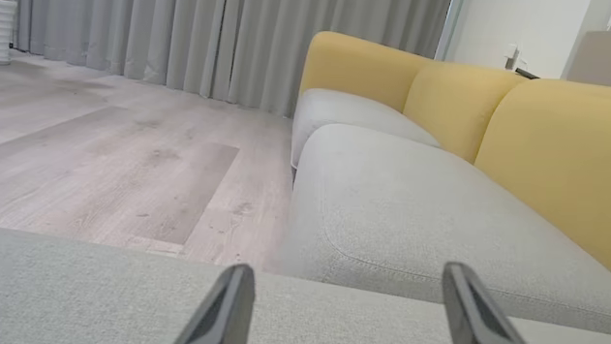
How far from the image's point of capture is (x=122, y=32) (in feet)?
11.677

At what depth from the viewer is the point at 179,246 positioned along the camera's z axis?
1238 millimetres

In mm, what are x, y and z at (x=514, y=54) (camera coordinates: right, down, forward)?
(984, -551, 2241)

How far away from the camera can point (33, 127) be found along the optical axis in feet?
6.387

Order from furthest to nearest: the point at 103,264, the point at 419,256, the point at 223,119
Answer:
the point at 223,119
the point at 419,256
the point at 103,264

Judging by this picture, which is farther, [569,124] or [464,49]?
[464,49]

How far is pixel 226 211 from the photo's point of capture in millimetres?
1556

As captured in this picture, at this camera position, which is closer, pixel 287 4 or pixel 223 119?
pixel 223 119

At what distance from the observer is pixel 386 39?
3.574 metres

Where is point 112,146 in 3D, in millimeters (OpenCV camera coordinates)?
(-744, -92, 1926)

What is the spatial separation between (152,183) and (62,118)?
0.786m

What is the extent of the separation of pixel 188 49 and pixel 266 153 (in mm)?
1519

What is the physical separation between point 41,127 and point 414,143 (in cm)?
144.5

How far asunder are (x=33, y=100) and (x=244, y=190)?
122.7 centimetres

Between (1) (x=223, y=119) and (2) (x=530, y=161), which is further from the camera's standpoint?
(1) (x=223, y=119)

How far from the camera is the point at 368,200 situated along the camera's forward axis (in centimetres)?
78.5

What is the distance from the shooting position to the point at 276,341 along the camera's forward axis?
1.023 ft

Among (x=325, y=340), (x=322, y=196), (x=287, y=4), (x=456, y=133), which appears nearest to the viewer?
(x=325, y=340)

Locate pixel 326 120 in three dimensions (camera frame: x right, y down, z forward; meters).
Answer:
(0.080, -0.183, 1.761)

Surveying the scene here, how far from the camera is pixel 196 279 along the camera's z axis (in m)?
0.392

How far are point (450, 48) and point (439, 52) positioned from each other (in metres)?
0.285

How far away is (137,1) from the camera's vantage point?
3508 mm

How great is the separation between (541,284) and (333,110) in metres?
1.390
